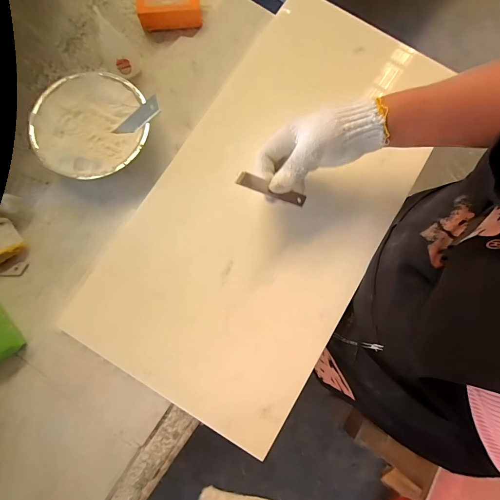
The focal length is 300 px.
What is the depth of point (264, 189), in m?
0.34
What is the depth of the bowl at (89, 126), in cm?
40.5
